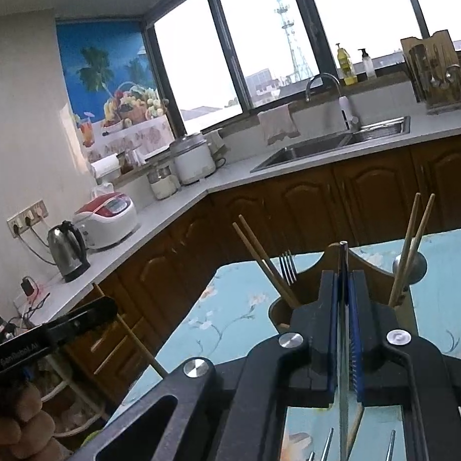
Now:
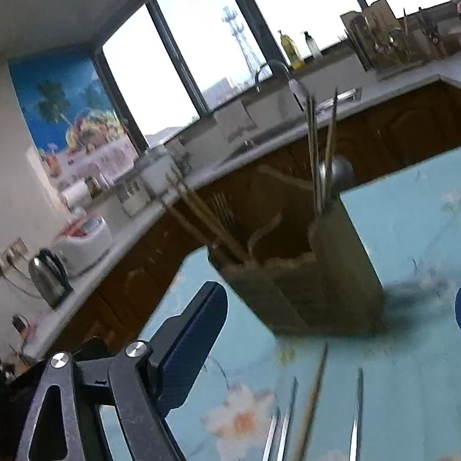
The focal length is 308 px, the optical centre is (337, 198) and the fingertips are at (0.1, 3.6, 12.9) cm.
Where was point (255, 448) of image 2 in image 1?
out of view
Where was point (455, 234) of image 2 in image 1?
out of view
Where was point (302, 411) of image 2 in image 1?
[336, 458]
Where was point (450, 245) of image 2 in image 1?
out of view
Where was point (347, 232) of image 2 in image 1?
[409, 316]
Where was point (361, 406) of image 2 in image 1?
out of view
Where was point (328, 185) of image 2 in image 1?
[402, 276]
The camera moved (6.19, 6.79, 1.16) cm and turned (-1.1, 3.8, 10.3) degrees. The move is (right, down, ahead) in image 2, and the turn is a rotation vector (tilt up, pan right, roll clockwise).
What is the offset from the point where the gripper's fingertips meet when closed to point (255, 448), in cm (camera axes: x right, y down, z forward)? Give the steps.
In image 1: out of view, so can't triangulate
Depth by eye ≈ 20.1 cm
Right of the camera ≈ -7.3 cm
Down from the camera ≈ 22.6 cm
Offset = (right, down, depth) − fingertips = (-7.3, 22.6, 20.1) − (0.1, 3.6, 12.9) = (-7.4, 19.0, 7.2) cm
Between the fingers? no
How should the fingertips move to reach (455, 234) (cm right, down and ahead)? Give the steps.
In image 1: out of view, so can't triangulate
Depth by eye ≈ 34.6 cm
Right of the camera ≈ 14.0 cm
Down from the camera ≈ 4.3 cm
Offset = (right, down, depth) − fingertips = (14.0, 4.3, 34.6) − (0.1, 3.6, 12.9) = (13.9, 0.7, 21.7) cm
Between the fingers? no
